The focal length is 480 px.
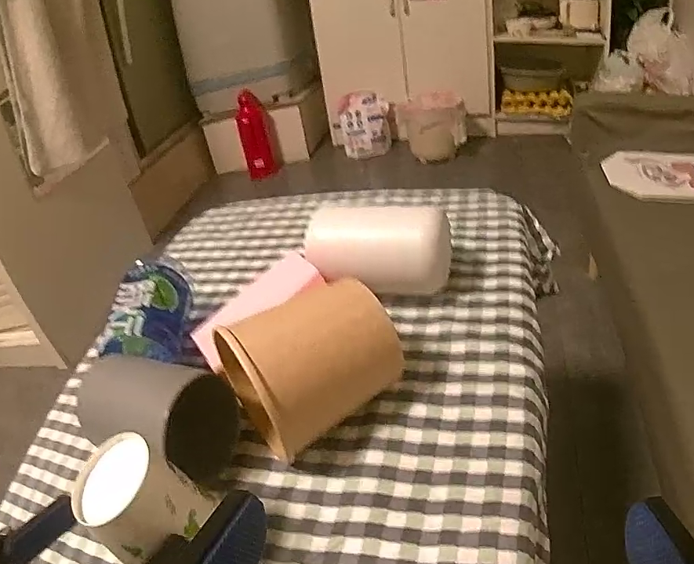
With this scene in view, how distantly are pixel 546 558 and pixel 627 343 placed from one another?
0.564m

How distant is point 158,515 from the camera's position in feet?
0.604

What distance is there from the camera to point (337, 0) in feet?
5.704

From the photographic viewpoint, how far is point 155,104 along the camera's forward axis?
180.5 cm

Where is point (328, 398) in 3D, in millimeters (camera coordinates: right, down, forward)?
(-10, 62, 255)

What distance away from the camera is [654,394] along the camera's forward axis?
1.772ft

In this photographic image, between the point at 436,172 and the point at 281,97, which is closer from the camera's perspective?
the point at 436,172

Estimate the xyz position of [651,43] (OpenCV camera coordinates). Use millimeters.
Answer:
(1146, -1044, 1518)

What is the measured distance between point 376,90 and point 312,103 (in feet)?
0.934

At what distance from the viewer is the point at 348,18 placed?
70.00 inches

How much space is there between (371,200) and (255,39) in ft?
5.294

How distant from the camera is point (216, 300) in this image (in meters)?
0.442

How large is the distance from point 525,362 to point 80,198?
1.500m

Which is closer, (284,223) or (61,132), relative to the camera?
(284,223)

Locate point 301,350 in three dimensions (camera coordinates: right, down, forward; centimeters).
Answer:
(-2.4, 3.5, 25.1)

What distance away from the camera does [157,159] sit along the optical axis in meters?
1.817

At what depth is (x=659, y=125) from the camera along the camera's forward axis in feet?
3.011

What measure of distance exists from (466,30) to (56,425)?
1.893 m

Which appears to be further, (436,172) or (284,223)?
(436,172)

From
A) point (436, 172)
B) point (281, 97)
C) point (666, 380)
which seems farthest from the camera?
point (281, 97)

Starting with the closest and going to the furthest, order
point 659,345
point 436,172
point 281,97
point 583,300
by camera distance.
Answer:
point 659,345
point 583,300
point 436,172
point 281,97

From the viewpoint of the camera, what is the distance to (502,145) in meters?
1.877

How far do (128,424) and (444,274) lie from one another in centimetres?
24.6
